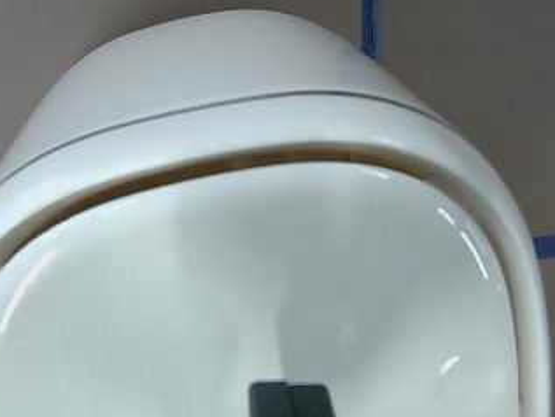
**Of the two, the surface at 323,372 and the surface at 517,109, which is closest to the camera?**
surface at 323,372

